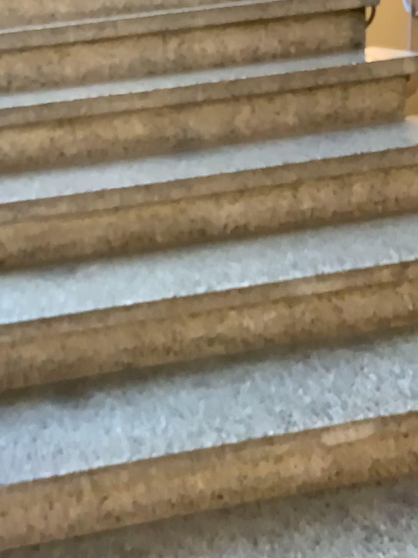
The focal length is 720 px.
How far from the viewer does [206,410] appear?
1331mm

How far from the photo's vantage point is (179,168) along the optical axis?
70.9 inches

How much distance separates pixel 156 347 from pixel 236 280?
220 millimetres

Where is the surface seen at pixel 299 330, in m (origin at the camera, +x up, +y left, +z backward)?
(-0.11, -0.20, -1.57)

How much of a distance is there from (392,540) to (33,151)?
131 centimetres

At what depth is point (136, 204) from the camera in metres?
1.69

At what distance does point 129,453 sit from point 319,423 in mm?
340

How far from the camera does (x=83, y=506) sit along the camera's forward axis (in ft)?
4.15

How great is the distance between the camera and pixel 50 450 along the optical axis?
1252 millimetres

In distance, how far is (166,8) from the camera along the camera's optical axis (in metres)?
2.34

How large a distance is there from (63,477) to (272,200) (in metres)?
0.86

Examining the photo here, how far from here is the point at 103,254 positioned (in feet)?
5.69

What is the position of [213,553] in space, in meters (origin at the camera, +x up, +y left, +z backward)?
(-0.47, -0.01, -1.21)

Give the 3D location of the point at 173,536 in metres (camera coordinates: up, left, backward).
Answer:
(-0.46, 0.06, -1.26)

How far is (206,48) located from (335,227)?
0.80 metres

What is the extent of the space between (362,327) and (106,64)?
1.12 meters

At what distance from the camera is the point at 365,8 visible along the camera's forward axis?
7.25 feet

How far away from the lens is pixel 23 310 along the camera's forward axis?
4.73 feet
